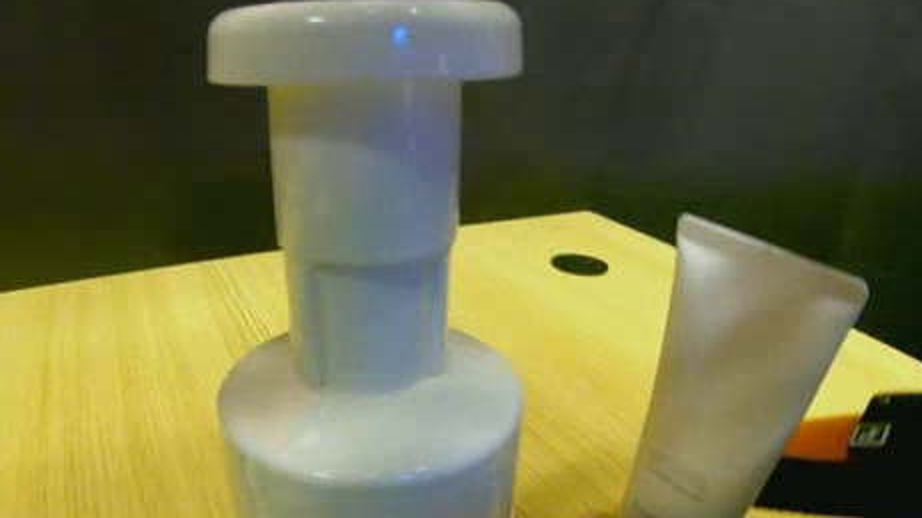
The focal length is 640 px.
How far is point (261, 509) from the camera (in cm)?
8.9
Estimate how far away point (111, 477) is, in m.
0.318
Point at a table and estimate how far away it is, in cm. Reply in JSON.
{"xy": [45, 415], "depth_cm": 36.6}
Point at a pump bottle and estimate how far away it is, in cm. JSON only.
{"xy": [371, 453], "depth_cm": 8.1}
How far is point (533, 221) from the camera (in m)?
0.697
